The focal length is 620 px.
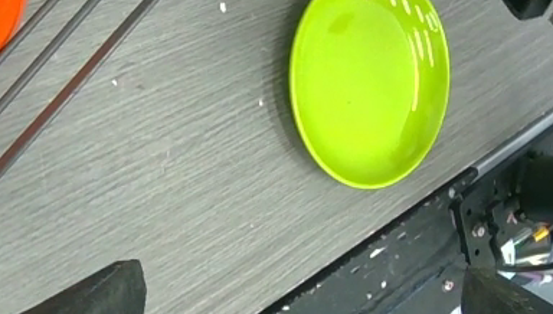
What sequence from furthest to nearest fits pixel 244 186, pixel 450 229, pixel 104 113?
pixel 450 229 → pixel 244 186 → pixel 104 113

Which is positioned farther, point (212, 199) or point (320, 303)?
point (320, 303)

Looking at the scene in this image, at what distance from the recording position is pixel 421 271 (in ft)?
1.645

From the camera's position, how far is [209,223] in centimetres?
38.0

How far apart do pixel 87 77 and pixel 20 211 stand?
0.075 meters

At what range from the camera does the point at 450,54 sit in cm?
50.0

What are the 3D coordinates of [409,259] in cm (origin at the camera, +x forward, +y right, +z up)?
(49.3, 10.8, -8.3)

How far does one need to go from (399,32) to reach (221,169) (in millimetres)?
172

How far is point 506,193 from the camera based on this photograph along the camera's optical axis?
1.804ft

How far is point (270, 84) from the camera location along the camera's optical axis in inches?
15.68

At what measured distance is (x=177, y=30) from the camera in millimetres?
358

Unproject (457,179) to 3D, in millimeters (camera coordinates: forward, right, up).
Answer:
(522, 154, -19)

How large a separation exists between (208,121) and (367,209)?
151mm

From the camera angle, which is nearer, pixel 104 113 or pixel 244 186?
pixel 104 113

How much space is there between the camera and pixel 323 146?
416 millimetres

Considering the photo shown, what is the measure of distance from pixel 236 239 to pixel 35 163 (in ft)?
0.432

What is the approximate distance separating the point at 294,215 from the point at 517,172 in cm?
24.9

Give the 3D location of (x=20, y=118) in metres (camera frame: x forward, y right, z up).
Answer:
(0.312, -0.125, 0.018)

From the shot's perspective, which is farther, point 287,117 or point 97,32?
point 287,117

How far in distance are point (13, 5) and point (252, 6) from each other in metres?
0.170

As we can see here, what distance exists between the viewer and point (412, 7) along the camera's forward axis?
1.467 feet

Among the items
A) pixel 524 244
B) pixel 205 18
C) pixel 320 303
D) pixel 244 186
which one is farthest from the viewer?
pixel 524 244

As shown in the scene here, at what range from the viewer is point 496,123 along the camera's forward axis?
54.7 cm
